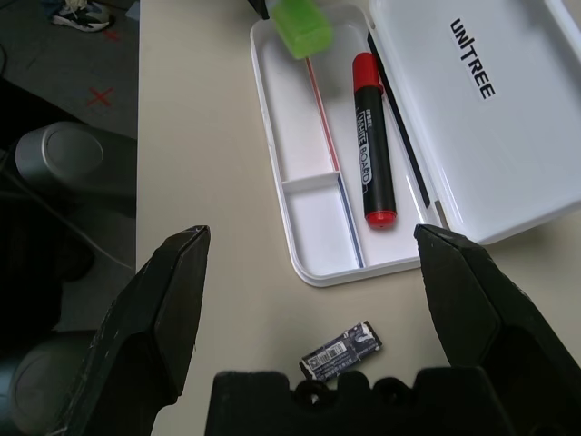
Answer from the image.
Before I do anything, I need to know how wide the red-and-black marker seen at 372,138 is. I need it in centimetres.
roughly 1.6 centimetres
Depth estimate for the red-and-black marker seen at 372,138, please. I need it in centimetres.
roughly 21.9 centimetres
